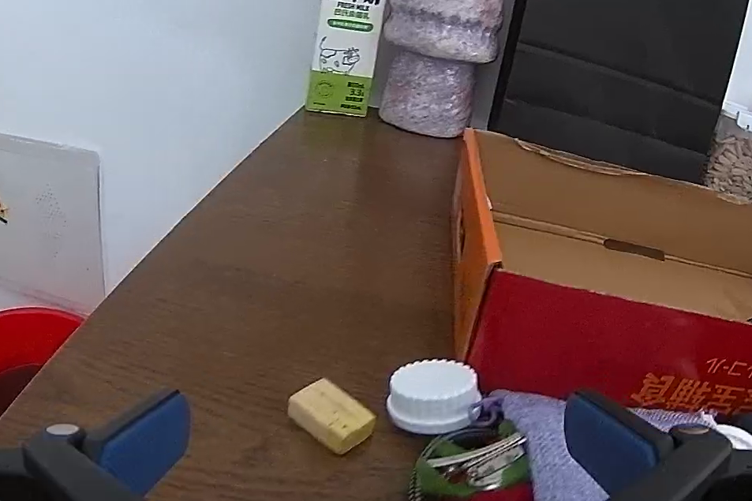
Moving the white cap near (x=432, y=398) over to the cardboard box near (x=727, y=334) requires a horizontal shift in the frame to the right.
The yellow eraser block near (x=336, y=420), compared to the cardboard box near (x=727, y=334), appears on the left side in the image.
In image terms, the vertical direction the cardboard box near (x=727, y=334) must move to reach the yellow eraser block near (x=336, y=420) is down.
